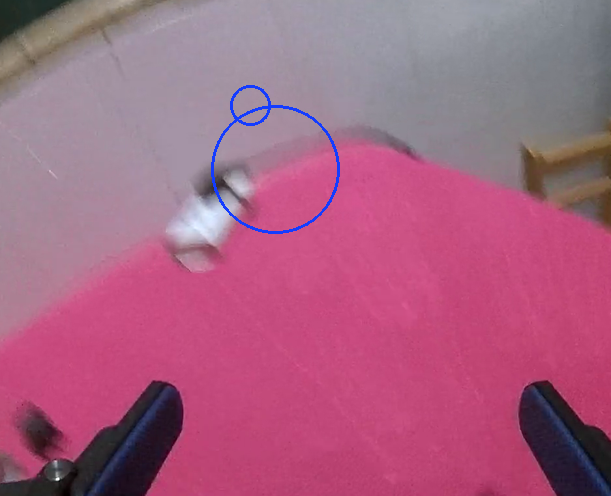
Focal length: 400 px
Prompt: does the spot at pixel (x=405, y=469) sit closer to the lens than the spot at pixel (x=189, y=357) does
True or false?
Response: true

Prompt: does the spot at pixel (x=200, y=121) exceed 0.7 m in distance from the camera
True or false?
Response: false

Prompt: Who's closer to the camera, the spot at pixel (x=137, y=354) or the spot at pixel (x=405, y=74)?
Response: the spot at pixel (x=137, y=354)

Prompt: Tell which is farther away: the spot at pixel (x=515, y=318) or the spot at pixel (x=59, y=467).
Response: the spot at pixel (x=515, y=318)

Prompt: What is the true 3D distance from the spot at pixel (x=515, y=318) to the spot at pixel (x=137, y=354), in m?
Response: 0.286 m

